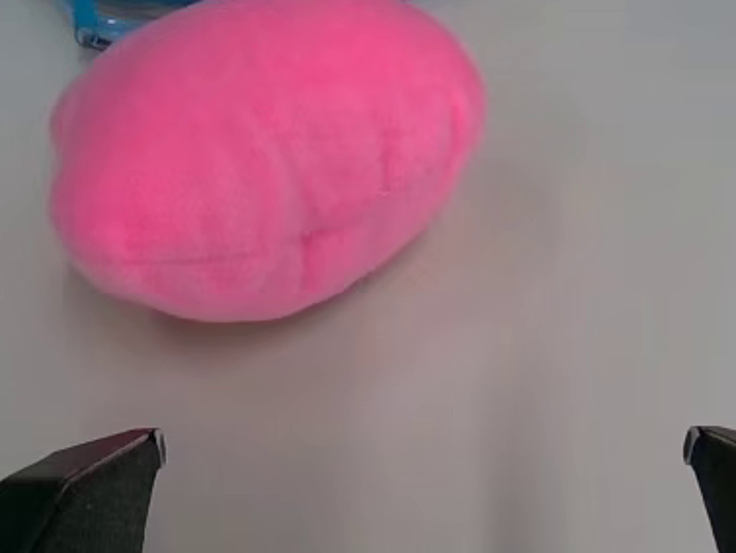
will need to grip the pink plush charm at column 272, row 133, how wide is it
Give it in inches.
2.5 in
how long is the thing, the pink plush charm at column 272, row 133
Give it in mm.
91 mm
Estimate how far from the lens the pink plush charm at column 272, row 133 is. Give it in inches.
5.6 in
